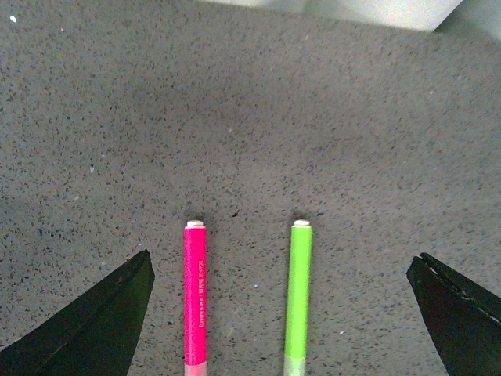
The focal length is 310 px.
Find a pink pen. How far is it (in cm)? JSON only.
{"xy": [196, 246], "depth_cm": 22.3}
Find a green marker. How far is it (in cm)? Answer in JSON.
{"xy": [301, 233], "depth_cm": 23.2}
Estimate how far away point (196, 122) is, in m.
0.251
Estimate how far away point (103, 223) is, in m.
0.231
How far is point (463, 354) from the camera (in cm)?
7.7
